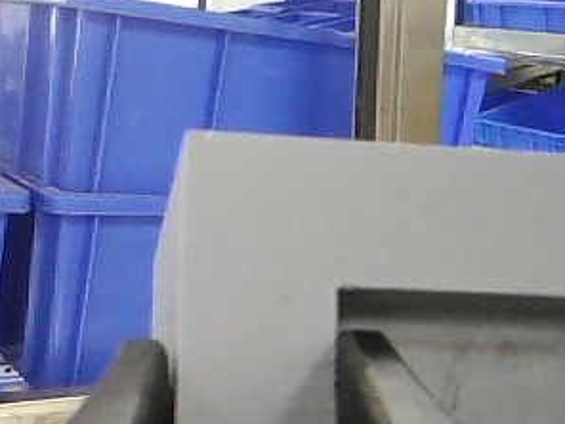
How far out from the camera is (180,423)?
0.354ft

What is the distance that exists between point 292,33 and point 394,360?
73.3cm

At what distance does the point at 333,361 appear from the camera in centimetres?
11.2

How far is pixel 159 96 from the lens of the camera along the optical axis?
0.781m

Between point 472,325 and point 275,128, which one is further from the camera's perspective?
point 275,128

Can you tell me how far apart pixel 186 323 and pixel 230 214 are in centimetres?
1.4

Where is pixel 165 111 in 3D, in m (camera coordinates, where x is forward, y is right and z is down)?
(0.788, -0.098, -0.084)

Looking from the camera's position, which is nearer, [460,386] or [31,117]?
[460,386]

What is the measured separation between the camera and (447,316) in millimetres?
119

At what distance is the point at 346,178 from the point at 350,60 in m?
0.764

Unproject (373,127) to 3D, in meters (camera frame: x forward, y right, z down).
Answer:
(0.788, 0.075, -0.071)

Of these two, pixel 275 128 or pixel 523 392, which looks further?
pixel 275 128

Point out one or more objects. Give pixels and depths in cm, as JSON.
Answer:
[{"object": "blue bin", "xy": [140, 107], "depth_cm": 77.5}]

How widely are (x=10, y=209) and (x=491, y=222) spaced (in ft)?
2.060

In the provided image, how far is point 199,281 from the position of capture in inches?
4.32

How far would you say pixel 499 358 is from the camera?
12.1cm

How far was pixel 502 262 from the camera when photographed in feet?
0.384

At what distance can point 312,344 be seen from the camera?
0.112 m
